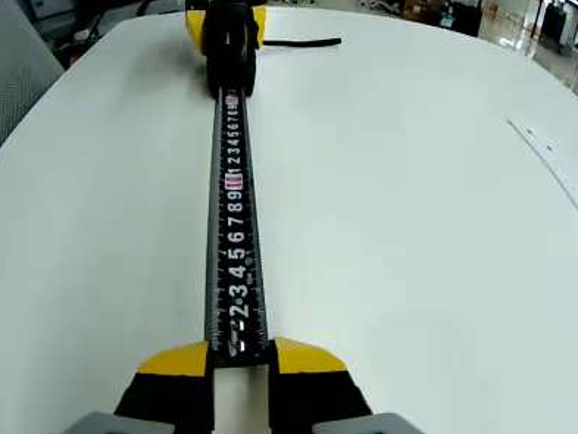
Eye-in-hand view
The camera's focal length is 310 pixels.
| farther object (the spot at (x=453, y=259) | the black tape measure case at (x=228, y=28)) | the black tape measure case at (x=228, y=28) |
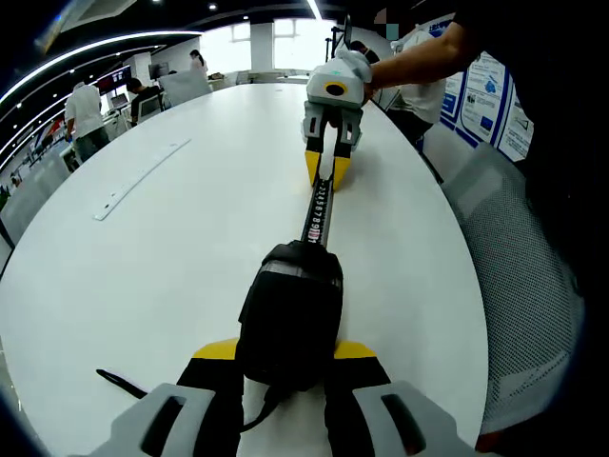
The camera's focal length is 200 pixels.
| farther object (the spot at (x=397, y=297) | the spot at (x=180, y=132)) | the spot at (x=180, y=132) |
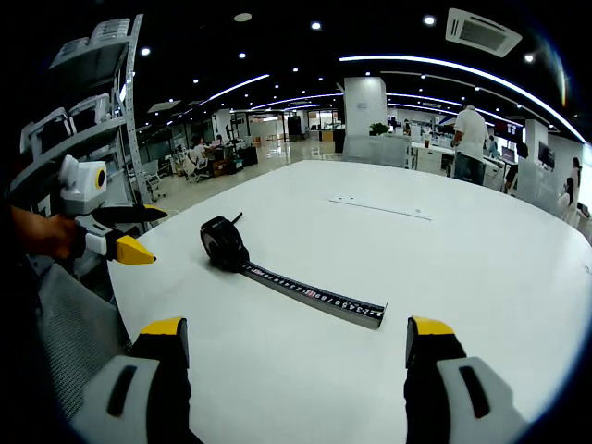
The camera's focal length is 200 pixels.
| farther object (the black tape measure at (x=223, y=242) | the white power strip at (x=379, y=208)) | the white power strip |
